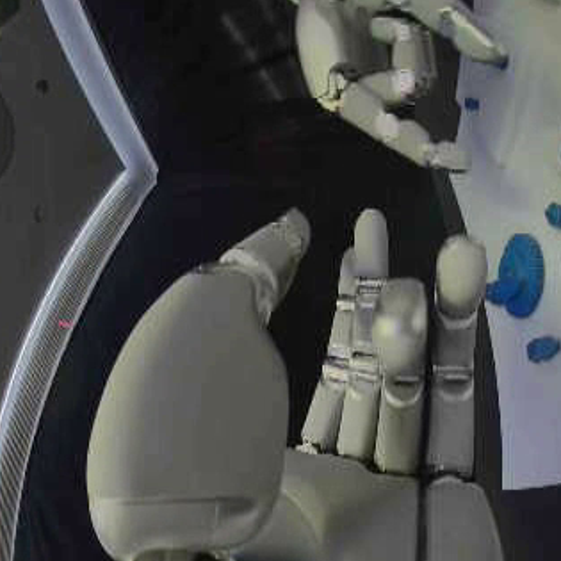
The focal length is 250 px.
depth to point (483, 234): 9.3 inches
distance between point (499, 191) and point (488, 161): 1.5 inches
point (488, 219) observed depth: 8.8 inches
